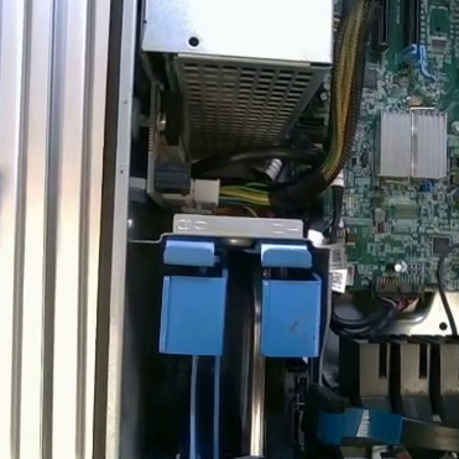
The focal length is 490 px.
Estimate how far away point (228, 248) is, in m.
0.17
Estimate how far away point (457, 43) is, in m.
0.32
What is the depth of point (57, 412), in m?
0.31
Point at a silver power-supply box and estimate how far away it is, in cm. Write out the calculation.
Pixel: (238, 8)
Opposite edges: (142, 49), (330, 49)
Size in pixels = 330 - 142 = 188 px
Real size ~ 6.1 cm
Distance from the camera = focal length * real size / size in pixels = 490 * 6.1 / 188 = 15.9 cm
